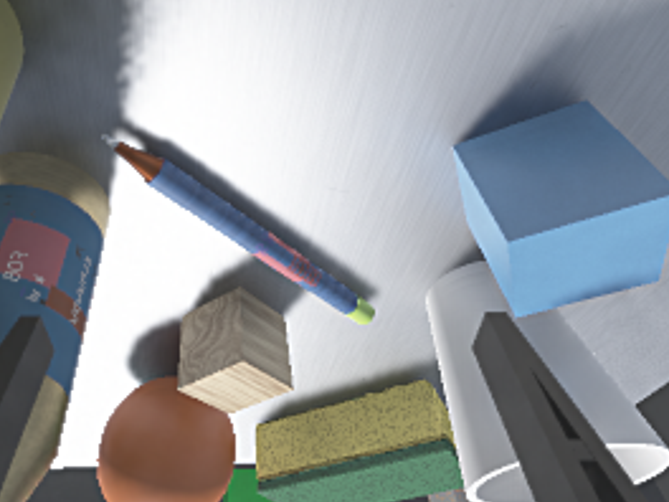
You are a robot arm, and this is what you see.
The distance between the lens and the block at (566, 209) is 0.143 metres.
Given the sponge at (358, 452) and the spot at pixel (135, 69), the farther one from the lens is the sponge at (358, 452).
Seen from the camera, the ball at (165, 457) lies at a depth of 0.215 metres.
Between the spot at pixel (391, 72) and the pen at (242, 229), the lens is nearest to the spot at pixel (391, 72).
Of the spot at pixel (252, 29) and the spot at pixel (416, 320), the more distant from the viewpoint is the spot at pixel (416, 320).
